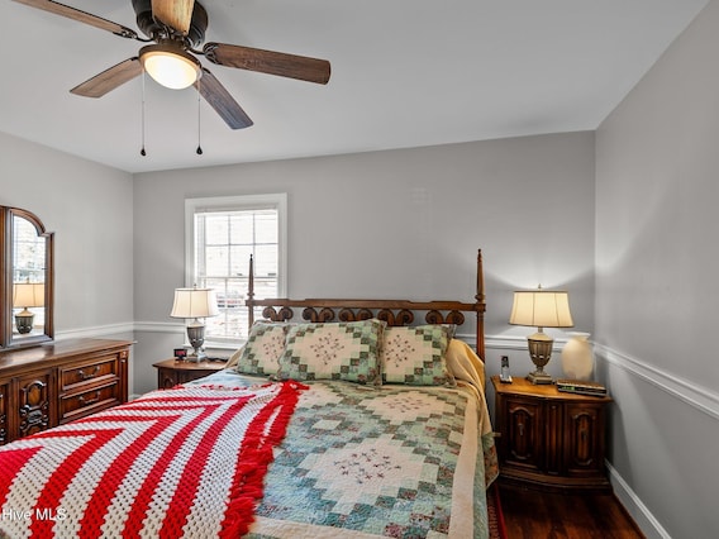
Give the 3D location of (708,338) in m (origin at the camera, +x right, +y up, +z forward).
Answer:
(1.42, -0.28, 1.59)

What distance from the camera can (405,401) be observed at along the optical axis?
2.12m

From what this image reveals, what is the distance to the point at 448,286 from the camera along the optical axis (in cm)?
315

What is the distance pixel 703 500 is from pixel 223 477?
1938 mm

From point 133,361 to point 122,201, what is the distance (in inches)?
64.7

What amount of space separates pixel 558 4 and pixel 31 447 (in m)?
2.68

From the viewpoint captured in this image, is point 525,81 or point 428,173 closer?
point 525,81

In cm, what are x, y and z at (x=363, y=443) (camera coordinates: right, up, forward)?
(2, -70, 157)

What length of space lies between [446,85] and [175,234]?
9.76 ft

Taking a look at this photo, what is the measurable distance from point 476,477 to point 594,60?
206cm

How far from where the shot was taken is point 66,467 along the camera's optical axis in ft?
4.30

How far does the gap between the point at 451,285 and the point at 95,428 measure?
2461mm

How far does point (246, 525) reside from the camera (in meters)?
1.07

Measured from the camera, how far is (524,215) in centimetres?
301

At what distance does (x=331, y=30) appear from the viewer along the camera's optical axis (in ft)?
5.70

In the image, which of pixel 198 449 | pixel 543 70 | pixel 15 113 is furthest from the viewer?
pixel 15 113

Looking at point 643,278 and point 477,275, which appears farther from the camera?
point 477,275

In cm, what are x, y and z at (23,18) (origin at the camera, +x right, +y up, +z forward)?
(-143, 107, 163)

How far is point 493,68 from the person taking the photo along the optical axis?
2.06 meters

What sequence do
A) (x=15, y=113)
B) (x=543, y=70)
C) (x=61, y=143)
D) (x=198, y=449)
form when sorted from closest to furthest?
(x=198, y=449)
(x=543, y=70)
(x=15, y=113)
(x=61, y=143)

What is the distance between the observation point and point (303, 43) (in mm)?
1831

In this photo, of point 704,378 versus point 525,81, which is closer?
point 704,378

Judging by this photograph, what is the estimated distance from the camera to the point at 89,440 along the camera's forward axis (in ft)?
4.92
